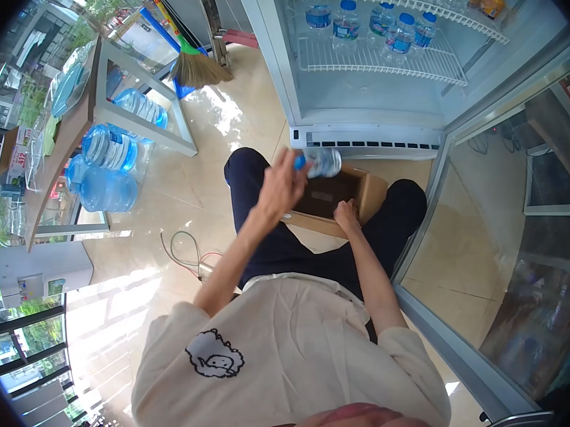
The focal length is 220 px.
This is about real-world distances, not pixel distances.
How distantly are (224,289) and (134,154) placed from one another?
1291 millimetres

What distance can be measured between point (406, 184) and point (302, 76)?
2.339 ft

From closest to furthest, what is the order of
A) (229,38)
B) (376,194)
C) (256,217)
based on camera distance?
(256,217)
(376,194)
(229,38)

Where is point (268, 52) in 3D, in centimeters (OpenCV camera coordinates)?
(-3.2, -30.1, 32.6)

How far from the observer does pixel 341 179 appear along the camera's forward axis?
3.413 feet

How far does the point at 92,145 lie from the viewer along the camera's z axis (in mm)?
891

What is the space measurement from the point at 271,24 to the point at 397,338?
547 millimetres

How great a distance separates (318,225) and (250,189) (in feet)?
0.719

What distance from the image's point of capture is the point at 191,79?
109.1cm

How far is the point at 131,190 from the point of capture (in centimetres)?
110.9

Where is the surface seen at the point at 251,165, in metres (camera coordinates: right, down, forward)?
(-0.095, -0.136, 0.613)

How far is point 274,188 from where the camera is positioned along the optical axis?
390mm

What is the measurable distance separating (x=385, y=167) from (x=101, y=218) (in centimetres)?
187.4

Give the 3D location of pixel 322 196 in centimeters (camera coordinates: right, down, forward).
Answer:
(17.6, -8.0, 101.3)

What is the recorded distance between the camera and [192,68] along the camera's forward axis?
3.404ft

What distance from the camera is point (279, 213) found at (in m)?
0.404

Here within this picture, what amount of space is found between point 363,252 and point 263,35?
49.7cm

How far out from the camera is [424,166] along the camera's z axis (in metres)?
1.053

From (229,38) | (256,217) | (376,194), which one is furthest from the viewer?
(229,38)

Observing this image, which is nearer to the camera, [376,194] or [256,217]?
[256,217]

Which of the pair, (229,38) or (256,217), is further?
(229,38)

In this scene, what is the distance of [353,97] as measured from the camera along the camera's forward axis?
25.27 inches

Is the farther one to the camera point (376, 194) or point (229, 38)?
point (229, 38)
